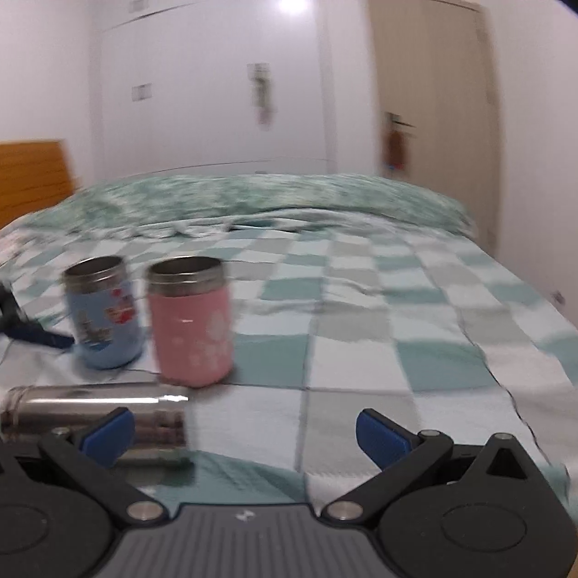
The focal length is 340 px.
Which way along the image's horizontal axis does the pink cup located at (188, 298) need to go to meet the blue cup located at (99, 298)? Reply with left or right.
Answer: left
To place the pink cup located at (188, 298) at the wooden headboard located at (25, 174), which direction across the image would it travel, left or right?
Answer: left
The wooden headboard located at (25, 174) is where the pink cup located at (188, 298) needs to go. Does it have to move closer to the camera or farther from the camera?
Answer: farther
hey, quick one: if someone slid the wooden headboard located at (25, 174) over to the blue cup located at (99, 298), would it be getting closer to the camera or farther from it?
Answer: closer
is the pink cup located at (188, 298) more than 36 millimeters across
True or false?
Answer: true
